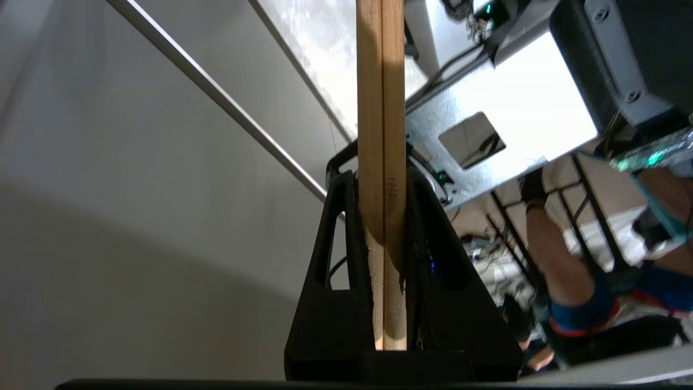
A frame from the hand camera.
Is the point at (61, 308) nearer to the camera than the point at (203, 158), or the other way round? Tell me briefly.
The point at (61, 308) is nearer the lens.
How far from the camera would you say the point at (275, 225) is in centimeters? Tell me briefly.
The point at (275, 225) sits about 45.8 cm away.
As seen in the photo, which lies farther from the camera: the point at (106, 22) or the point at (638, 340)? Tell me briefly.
Farther: the point at (638, 340)
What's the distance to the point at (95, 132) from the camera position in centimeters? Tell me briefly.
Roughly 27.1 cm from the viewpoint.
